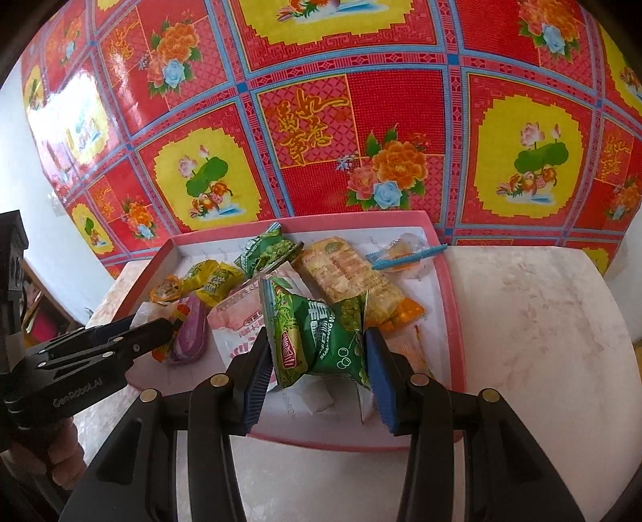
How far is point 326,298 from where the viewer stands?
15.8 centimetres

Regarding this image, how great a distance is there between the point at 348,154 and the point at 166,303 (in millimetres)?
190

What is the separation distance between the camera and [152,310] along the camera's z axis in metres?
0.15

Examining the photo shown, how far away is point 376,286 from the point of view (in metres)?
0.16

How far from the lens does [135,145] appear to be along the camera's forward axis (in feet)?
0.57

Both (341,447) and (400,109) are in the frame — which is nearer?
(341,447)

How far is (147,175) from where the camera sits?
0.656ft

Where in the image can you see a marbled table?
[534, 329]

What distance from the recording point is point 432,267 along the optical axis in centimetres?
17.5

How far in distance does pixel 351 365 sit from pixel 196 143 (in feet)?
0.68

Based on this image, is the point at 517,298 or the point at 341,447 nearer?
the point at 341,447

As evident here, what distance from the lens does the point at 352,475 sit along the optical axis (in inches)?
3.73

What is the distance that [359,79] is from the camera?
0.410ft

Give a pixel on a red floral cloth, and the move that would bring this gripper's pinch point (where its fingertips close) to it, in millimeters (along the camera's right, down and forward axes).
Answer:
(321, 121), offset (-2, -141, 23)

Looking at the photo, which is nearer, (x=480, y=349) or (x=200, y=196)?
(x=480, y=349)

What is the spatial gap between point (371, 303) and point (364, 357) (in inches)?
1.92

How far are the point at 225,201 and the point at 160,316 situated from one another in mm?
121

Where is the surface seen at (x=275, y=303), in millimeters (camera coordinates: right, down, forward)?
(-22, 16, 113)

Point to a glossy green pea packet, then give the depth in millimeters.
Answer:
(321, 337), 107 millimeters

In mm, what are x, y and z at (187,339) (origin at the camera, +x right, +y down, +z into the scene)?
(-101, 53, 160)
